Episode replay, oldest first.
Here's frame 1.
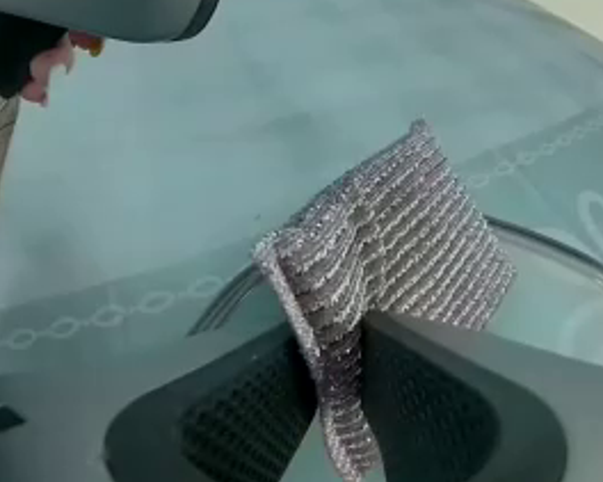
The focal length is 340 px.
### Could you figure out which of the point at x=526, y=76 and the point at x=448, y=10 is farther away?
The point at x=448, y=10.

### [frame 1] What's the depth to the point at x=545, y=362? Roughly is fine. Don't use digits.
Three inches.

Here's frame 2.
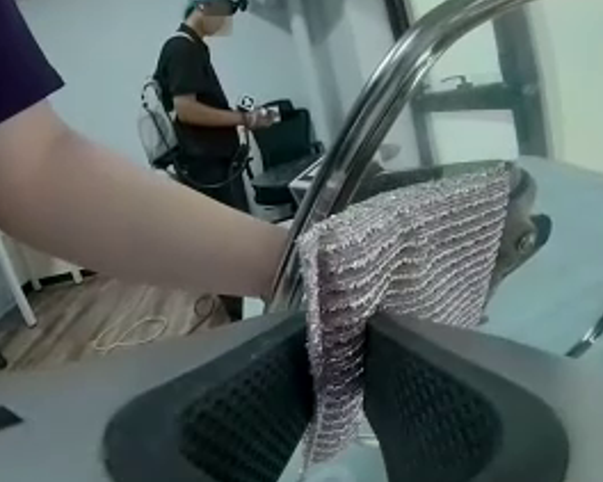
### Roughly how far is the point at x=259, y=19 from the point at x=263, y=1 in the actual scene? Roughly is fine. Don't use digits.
Six inches.

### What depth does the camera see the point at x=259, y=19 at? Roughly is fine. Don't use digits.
Ninety-eight inches.

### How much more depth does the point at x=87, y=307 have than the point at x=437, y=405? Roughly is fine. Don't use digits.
Ninety-four inches.

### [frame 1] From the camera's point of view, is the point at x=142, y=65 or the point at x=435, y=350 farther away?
The point at x=142, y=65.

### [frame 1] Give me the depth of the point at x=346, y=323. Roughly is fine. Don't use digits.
Four inches.

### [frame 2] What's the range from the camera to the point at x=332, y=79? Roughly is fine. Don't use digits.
Ninety-six inches.

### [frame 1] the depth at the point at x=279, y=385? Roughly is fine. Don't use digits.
Four inches.

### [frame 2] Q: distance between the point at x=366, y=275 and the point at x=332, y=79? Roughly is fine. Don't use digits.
One hundred five inches.

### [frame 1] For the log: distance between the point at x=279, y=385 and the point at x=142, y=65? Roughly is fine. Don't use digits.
Thirteen inches.

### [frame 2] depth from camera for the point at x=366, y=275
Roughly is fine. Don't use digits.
Four inches.

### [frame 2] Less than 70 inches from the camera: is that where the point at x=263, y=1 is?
No.

